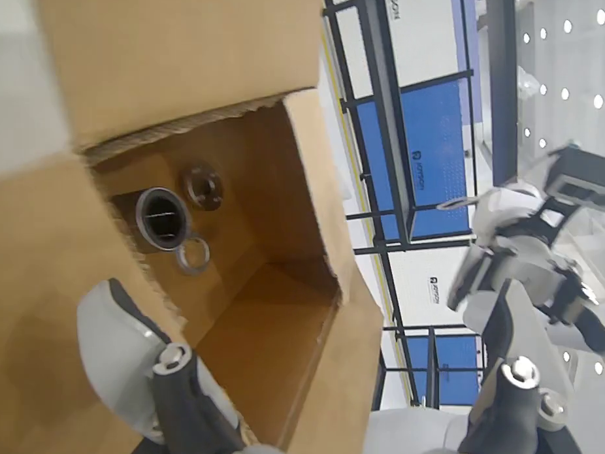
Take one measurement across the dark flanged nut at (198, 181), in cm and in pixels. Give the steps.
True size ≈ 5.6 cm
Edges: (185, 169), (221, 204)
Size in pixels = √((221 − 185)² + (204 − 169)²) = 50 px
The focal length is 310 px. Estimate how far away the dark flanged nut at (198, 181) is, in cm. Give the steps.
Depth = focal length × true size / size in pixels = 310 × 5.6 / 50 = 34.7 cm
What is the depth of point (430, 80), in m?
2.687
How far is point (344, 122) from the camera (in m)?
3.027
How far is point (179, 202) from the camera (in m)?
0.257
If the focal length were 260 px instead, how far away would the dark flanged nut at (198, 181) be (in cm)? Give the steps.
Depth = focal length × true size / size in pixels = 260 × 5.6 / 50 = 29.1 cm
